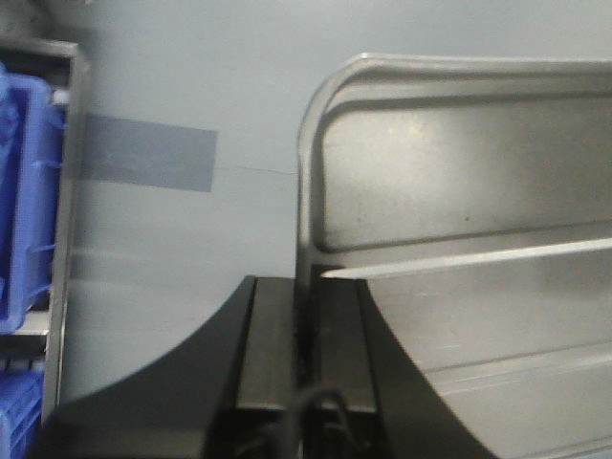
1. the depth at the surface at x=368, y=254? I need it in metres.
The z-distance from the camera to the surface at x=368, y=254 is 0.15 m.
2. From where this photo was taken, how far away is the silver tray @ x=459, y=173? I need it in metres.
Relative to the camera, the silver tray @ x=459, y=173 sits at a depth of 0.16 m.
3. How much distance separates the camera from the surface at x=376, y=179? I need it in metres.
The camera's distance to the surface at x=376, y=179 comes out to 0.15 m.
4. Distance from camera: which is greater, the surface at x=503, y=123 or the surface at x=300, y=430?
Of the surface at x=503, y=123 and the surface at x=300, y=430, the one with the larger depth is the surface at x=503, y=123.
